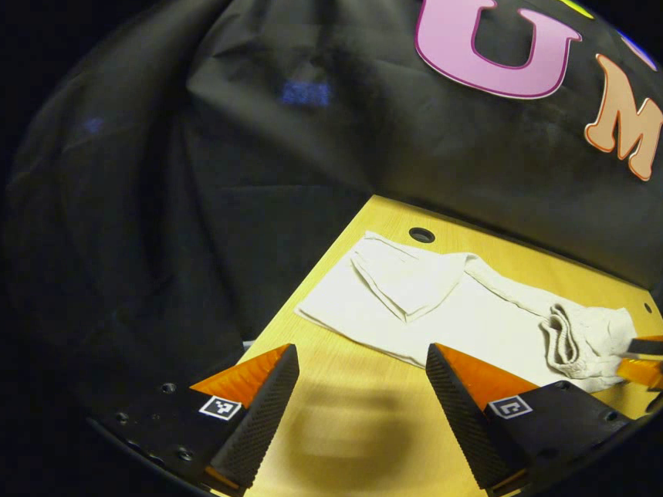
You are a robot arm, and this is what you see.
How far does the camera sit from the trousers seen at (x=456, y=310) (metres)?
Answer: 0.069 m
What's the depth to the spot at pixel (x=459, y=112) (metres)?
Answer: 0.076 m
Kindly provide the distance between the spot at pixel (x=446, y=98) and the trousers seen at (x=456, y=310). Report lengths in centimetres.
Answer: 9.3 cm
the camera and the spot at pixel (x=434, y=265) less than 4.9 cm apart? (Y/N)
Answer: N
